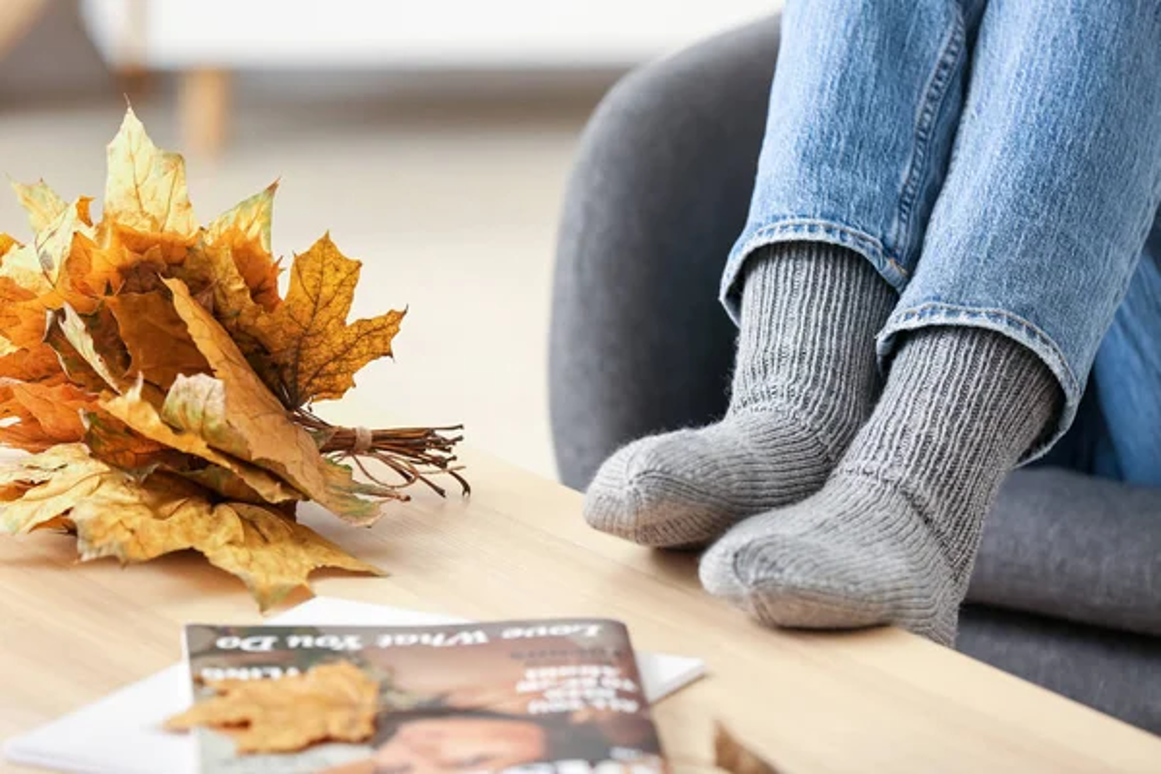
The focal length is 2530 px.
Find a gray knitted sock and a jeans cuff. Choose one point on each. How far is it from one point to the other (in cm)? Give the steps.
Gray knitted sock: pixel (898, 494), depth: about 161.8 cm
Jeans cuff: pixel (999, 326), depth: about 164.1 cm
Difference across the image: about 12.8 cm
Depth difference = 164.1 - 161.8 = 2.3 cm
Straight-line distance = sqrt(difference across the image^2 + depth difference^2) = sqrt(12.8^2 + 2.3^2) = 13.0 cm
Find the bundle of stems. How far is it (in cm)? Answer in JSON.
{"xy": [393, 451], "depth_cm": 172.2}
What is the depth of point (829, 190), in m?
1.745
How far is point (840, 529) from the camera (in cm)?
157.9
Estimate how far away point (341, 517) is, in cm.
159.5
